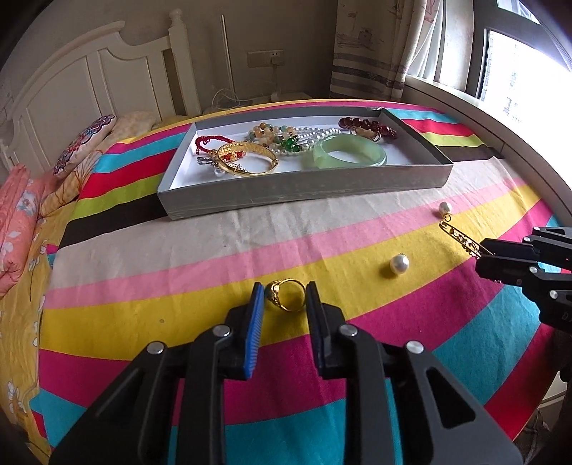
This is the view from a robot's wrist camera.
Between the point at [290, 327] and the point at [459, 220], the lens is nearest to the point at [290, 327].
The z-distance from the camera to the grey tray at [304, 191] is eighteen centimetres.
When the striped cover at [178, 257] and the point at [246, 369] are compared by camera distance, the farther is the striped cover at [178, 257].
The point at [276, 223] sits seventeen centimetres from the camera.
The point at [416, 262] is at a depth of fourteen centimetres.
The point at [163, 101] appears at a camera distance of seventy-eight centimetres.
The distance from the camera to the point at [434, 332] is eleven centimetres.
